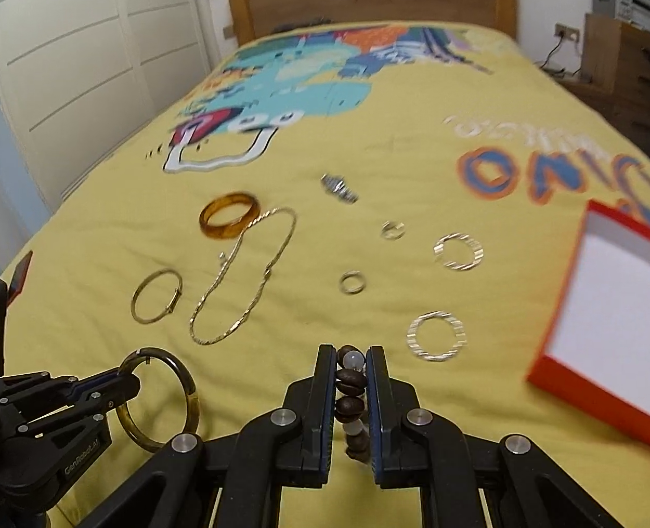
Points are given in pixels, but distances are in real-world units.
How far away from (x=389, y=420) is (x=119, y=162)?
882mm

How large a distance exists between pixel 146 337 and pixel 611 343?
41.0 cm

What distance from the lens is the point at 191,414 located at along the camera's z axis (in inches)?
7.94

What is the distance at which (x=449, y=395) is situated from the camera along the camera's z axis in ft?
0.608

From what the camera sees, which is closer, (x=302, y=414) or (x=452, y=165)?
(x=302, y=414)

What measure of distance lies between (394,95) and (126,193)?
564 mm

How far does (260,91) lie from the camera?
0.791 metres

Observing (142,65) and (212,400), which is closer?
(212,400)

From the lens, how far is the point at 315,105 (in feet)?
1.951

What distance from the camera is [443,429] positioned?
2.49 inches

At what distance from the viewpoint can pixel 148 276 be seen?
12.84 inches

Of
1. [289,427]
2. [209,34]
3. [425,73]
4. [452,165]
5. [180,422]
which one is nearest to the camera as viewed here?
[289,427]

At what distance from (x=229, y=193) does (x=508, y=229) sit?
333 millimetres

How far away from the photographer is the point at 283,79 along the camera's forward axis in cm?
86.5

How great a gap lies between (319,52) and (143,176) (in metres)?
0.953

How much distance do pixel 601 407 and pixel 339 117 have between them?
547 millimetres

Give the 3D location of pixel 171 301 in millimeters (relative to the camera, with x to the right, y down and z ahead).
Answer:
(-153, 36, 293)

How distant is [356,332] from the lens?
23.1 centimetres

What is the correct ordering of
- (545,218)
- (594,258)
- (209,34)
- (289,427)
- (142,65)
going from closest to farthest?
(289,427) → (594,258) → (545,218) → (142,65) → (209,34)

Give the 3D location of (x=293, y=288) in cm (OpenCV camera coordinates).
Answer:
(-2.7, 2.1, 27.3)

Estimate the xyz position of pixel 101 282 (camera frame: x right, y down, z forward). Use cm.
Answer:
(-28.9, 2.2, 34.0)

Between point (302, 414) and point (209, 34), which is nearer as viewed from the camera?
point (302, 414)

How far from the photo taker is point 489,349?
0.659ft
